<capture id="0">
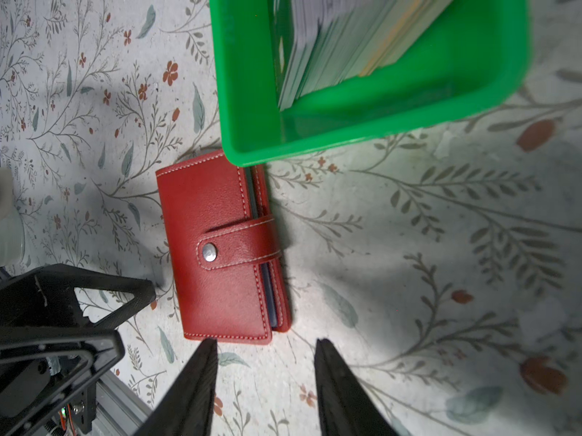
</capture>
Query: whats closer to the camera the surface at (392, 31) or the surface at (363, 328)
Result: the surface at (392, 31)
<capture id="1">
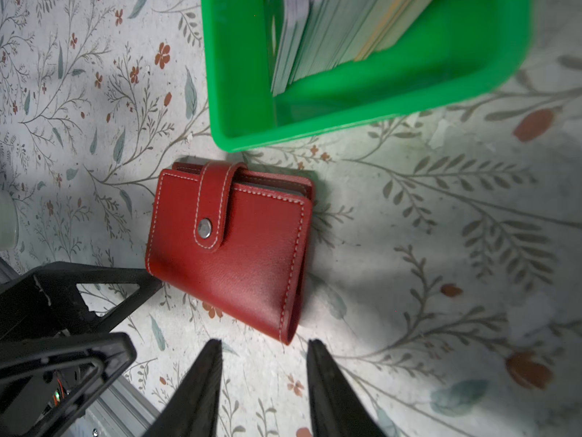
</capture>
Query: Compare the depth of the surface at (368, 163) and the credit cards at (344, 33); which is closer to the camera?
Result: the credit cards at (344, 33)
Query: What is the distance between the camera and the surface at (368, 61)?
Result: 107mm
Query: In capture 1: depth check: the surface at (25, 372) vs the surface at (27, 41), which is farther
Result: the surface at (27, 41)
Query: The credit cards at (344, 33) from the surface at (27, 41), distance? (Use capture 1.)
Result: 416mm
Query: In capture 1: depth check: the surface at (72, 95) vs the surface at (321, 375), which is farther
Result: the surface at (72, 95)
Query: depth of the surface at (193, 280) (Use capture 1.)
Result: 138mm
